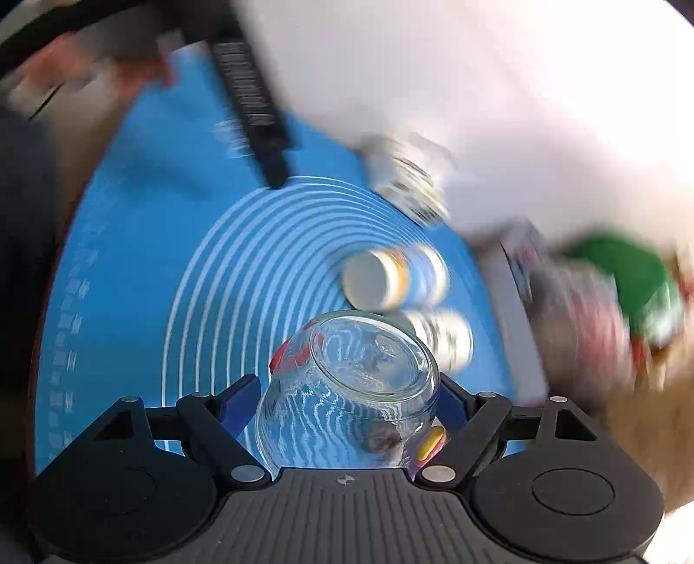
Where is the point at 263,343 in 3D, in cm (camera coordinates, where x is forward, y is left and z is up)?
(19.7, 5.2, -2.4)

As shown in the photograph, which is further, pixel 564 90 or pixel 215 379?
pixel 564 90

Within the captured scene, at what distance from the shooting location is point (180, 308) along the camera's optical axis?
0.533ft

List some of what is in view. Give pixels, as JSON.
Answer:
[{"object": "glass cup", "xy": [347, 390]}]

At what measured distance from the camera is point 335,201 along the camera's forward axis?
1.072 ft

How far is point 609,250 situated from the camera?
608mm

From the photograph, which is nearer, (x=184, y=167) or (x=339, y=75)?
(x=184, y=167)

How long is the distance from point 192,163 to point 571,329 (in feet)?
2.288

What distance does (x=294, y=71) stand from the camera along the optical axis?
0.324 m

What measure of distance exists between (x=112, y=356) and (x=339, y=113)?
408 mm

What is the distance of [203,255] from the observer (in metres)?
0.187

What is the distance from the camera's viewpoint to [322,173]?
1.098 feet

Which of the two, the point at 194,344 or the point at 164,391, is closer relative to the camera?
the point at 164,391

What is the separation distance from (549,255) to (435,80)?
53.3 cm

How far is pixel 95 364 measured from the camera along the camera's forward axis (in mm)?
115

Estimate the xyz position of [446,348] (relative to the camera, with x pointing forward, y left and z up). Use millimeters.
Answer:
(281, -89, -39)

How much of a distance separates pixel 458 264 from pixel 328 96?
0.365 metres

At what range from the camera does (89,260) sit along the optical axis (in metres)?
0.128
